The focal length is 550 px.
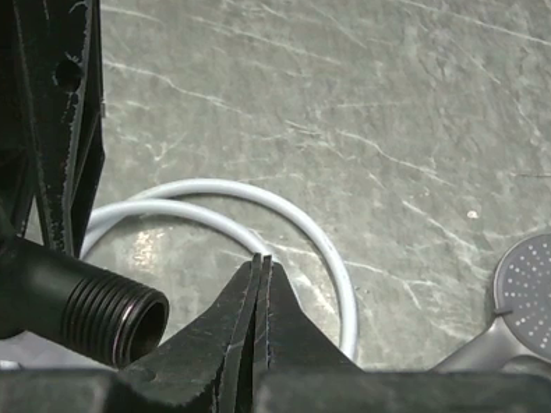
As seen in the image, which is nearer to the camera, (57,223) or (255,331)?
(255,331)

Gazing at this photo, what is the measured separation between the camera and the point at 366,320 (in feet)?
1.59

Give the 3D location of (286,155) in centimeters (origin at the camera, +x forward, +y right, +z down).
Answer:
(56.7, 1.1, -5.2)

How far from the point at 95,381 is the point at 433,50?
662 millimetres

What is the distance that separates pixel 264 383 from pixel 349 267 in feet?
1.59

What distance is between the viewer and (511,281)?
1.561 ft

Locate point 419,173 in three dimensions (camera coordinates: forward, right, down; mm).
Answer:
(558, 146, -33)

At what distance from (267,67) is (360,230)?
0.22 meters

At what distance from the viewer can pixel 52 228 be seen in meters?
0.17

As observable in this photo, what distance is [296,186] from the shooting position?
1.802 ft

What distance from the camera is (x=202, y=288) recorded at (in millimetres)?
499

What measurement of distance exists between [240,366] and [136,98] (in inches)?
21.93

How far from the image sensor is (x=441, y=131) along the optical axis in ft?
1.91

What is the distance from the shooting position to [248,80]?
0.61m

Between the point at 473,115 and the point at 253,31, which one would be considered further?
the point at 253,31

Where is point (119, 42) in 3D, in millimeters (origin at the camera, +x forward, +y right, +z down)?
(639, -182, -191)

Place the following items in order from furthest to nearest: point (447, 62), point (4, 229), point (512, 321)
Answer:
1. point (447, 62)
2. point (512, 321)
3. point (4, 229)

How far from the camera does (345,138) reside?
22.72 inches

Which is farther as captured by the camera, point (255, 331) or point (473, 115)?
point (473, 115)

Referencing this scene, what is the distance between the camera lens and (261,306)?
0.360 ft

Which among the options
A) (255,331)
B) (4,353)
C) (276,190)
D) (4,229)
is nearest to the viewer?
(255,331)

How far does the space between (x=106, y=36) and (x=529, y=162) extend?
491 millimetres

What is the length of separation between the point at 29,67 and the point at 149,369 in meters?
0.11
